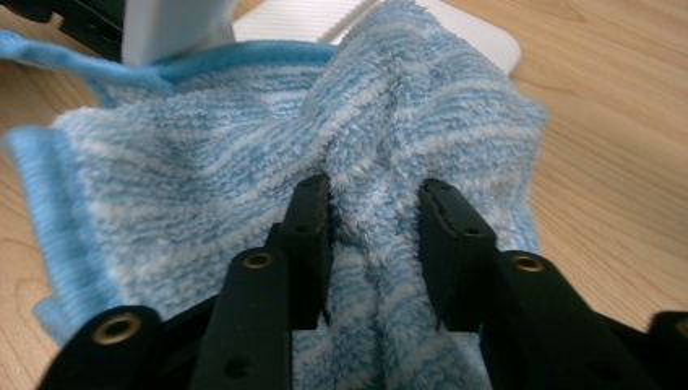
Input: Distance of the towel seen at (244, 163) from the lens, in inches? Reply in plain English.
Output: The range from the camera to the towel seen at (244, 163) is 4.7 inches.
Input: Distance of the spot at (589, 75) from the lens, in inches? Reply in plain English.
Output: The range from the camera to the spot at (589, 75) is 7.1 inches.
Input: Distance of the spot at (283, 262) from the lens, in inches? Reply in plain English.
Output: The range from the camera to the spot at (283, 262) is 2.7 inches.
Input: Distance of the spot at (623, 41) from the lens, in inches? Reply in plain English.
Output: The range from the camera to the spot at (623, 41) is 7.7 inches.
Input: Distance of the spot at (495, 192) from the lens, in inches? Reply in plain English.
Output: The range from the camera to the spot at (495, 192) is 4.3 inches.
